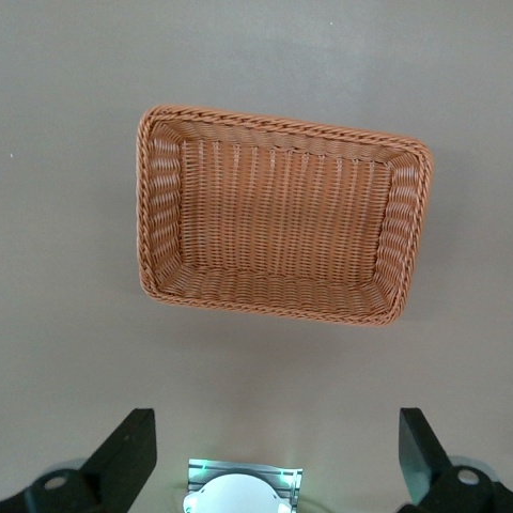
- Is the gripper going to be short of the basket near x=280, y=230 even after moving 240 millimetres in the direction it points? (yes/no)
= yes
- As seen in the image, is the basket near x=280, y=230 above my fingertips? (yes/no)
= yes
